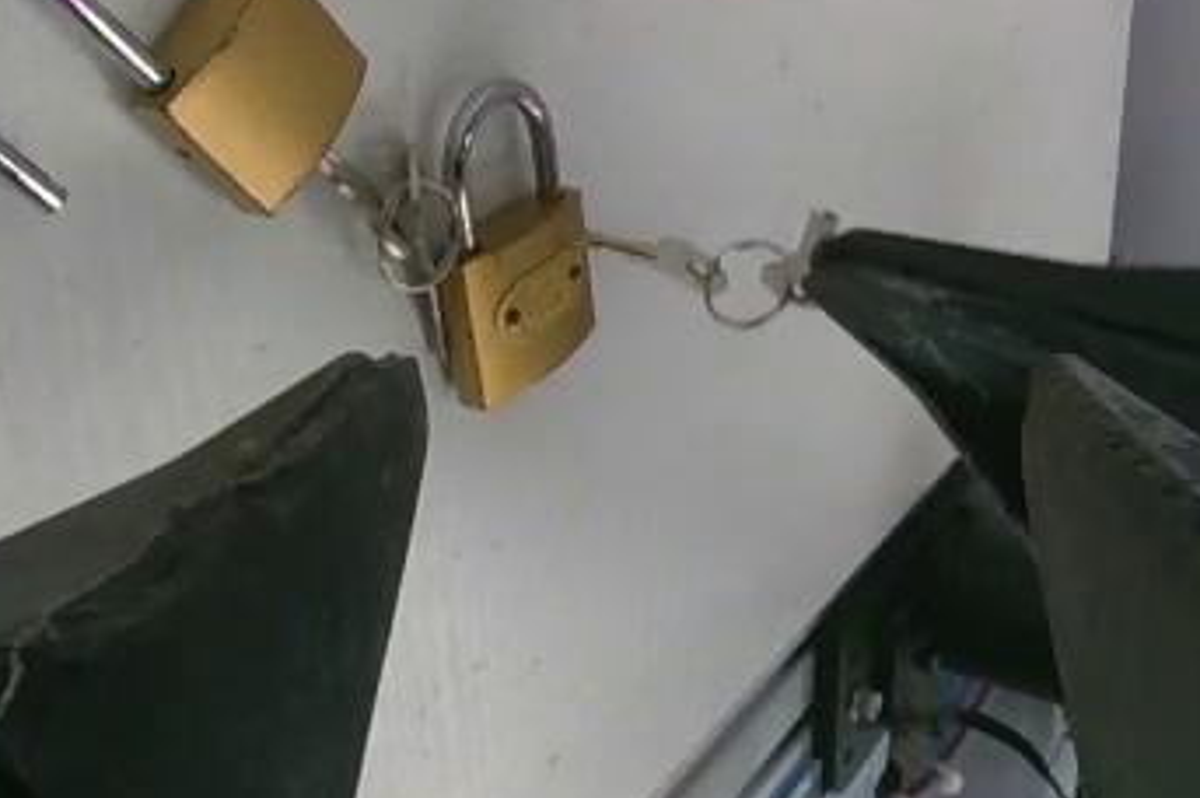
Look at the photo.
A gripper closing on the small padlock at [267, 78] needs an opening of about 1.1 in.
Comparing how far the medium padlock at [516, 295] and the small padlock at [267, 78] are from the camera, the nearer is the small padlock.
